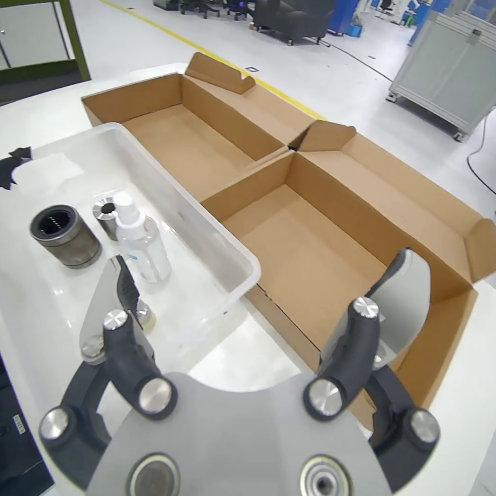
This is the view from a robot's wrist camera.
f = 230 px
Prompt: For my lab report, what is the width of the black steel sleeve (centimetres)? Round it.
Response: Approx. 5 centimeters

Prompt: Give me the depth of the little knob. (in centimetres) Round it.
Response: Approx. 25 centimeters

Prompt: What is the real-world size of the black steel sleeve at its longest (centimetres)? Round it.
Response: Approx. 8 centimeters

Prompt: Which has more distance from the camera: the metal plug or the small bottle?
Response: The metal plug

